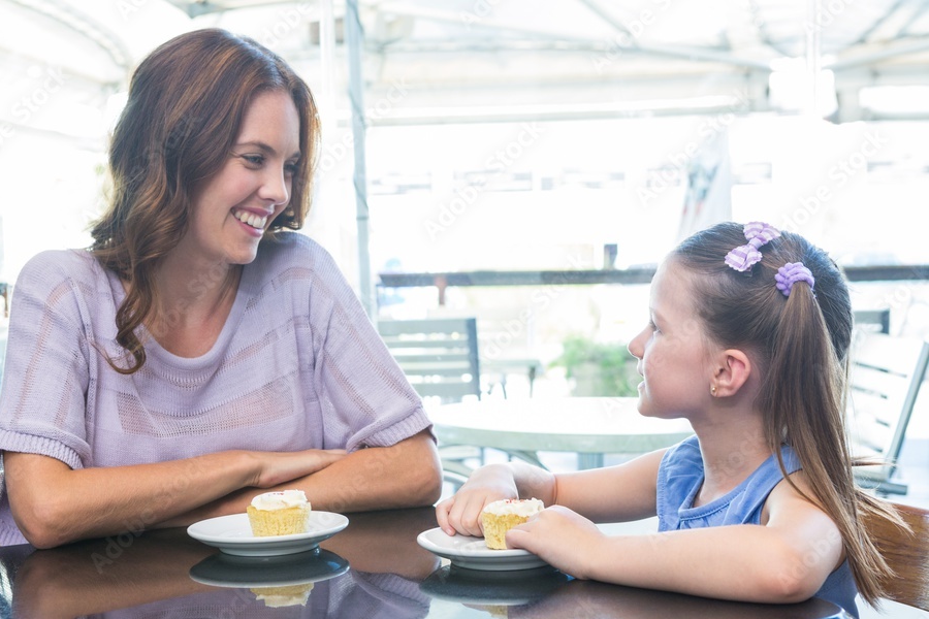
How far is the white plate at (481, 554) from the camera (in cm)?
109.7
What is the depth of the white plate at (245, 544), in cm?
120.6
